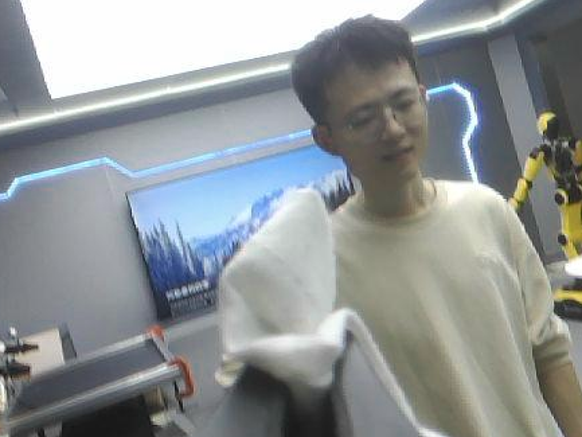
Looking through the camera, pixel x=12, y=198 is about 564 centimeters away.
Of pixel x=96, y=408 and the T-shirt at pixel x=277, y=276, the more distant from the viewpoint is pixel x=96, y=408.
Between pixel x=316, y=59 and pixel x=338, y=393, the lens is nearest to pixel x=338, y=393.
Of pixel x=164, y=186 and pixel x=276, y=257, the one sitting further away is pixel x=164, y=186.
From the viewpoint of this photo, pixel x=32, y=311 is 557 centimeters away.
